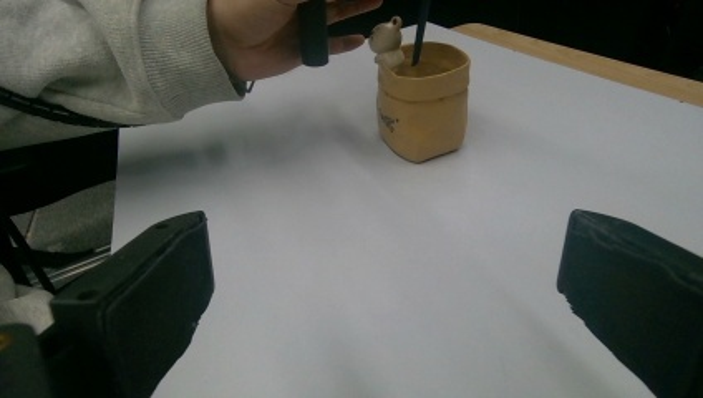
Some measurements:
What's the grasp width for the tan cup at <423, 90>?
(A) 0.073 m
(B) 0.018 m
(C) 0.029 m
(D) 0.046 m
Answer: A
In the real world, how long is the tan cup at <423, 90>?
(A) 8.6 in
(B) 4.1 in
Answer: B
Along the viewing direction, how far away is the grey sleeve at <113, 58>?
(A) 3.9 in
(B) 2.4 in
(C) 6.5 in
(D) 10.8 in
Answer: D
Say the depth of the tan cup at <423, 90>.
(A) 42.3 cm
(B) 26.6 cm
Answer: B
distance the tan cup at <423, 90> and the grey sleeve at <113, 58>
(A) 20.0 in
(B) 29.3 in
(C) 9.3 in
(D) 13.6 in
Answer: C
